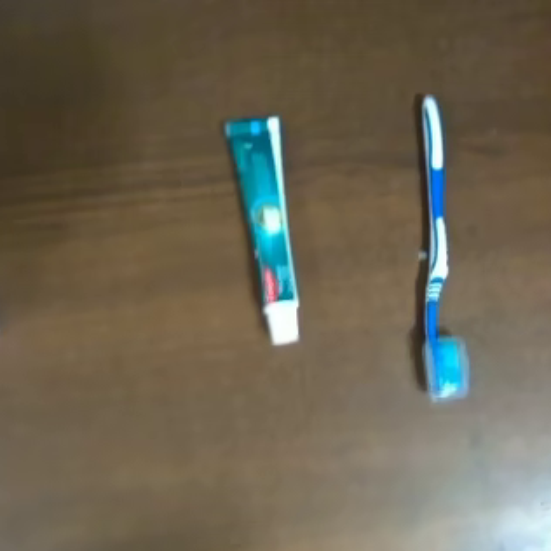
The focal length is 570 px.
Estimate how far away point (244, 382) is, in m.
0.362
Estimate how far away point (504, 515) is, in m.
0.344
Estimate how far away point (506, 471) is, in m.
0.346
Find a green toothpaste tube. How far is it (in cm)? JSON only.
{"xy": [251, 133], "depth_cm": 36.7}
